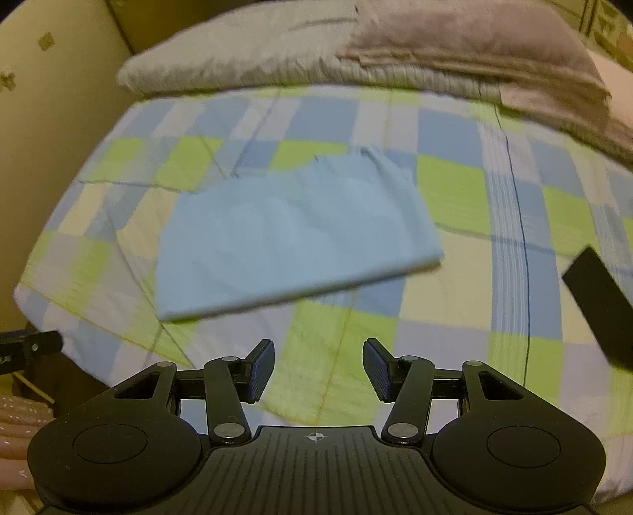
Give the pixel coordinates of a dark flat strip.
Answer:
(597, 293)

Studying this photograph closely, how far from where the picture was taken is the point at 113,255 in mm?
507

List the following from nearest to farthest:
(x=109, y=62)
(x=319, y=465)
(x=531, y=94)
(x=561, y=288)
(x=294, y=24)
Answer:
(x=319, y=465) < (x=561, y=288) < (x=531, y=94) < (x=294, y=24) < (x=109, y=62)

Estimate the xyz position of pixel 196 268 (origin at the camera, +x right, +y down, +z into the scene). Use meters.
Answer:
(-0.201, -0.008, 0.460)

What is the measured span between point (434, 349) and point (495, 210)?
0.29 m

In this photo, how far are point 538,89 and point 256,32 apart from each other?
33.77 inches

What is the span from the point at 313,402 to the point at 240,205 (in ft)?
1.18

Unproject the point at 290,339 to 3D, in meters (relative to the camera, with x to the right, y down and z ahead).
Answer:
(-0.037, 0.093, 0.407)

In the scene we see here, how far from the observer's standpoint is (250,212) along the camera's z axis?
0.50 meters

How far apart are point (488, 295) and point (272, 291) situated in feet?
1.09

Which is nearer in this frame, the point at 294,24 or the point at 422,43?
the point at 422,43

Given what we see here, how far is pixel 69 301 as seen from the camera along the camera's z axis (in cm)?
47.0

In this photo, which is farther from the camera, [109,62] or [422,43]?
[109,62]

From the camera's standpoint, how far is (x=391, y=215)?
47.4 cm

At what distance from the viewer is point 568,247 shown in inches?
16.41

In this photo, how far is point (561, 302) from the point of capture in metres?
0.38

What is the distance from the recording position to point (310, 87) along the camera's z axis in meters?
0.67

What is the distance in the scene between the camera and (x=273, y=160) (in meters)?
0.57
